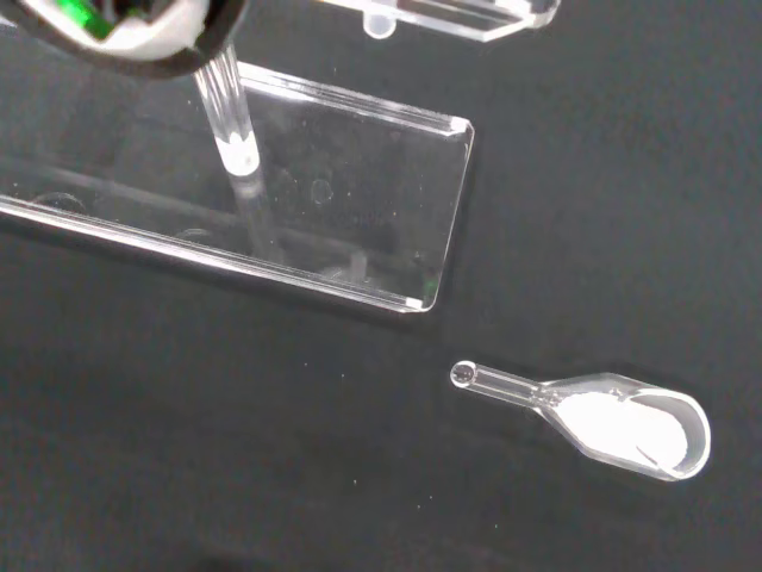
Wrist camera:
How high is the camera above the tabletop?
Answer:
12.1 inches
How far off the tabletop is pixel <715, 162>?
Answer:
0.0 inches
